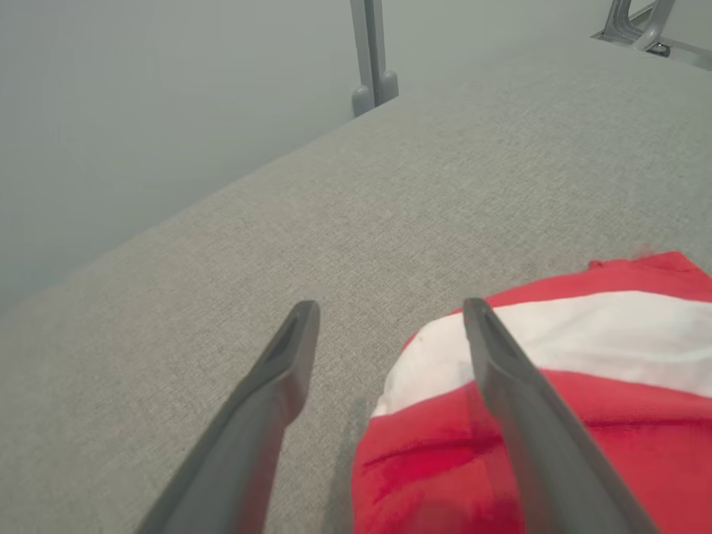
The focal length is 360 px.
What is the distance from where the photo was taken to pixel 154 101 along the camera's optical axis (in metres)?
0.490

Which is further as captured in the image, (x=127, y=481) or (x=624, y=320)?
(x=127, y=481)

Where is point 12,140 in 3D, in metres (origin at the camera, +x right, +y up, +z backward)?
(-0.374, 0.138, -0.427)

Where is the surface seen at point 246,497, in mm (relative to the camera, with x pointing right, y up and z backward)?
(-17, -37, -58)

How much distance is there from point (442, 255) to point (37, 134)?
1.595ft

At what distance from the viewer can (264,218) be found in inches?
10.59

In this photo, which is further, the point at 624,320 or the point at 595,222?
the point at 595,222

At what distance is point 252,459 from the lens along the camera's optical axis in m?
0.062

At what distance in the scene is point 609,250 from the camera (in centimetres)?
19.5

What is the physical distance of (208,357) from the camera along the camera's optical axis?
0.639 feet

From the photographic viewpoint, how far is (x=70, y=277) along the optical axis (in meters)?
0.274

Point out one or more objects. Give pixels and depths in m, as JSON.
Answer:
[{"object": "grey post", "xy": [370, 52], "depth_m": 0.635}]

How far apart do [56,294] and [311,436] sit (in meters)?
0.218

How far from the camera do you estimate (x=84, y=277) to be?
0.269m

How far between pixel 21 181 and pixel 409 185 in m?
0.467

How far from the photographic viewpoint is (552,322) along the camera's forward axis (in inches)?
5.06

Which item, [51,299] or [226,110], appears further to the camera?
[226,110]

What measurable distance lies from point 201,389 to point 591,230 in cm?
23.4
